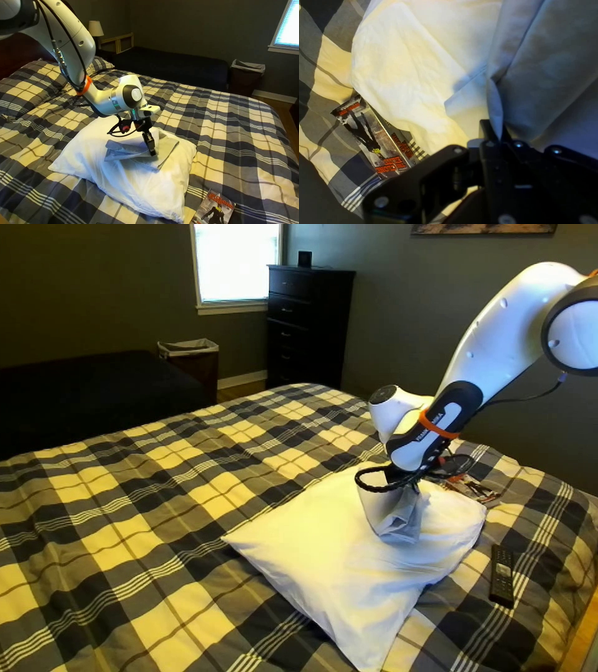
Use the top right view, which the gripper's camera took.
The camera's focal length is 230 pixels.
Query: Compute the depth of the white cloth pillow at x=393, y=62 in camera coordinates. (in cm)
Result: The white cloth pillow at x=393, y=62 sits about 25.9cm away.
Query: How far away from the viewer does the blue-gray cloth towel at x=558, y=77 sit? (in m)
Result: Approximately 0.148m.
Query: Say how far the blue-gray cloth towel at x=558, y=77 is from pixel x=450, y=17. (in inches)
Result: Roughly 4.3in in a straight line.
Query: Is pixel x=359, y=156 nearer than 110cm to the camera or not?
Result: yep
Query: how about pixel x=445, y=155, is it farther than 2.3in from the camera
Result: yep
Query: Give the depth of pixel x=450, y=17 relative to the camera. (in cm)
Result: Maybe 20.5cm.
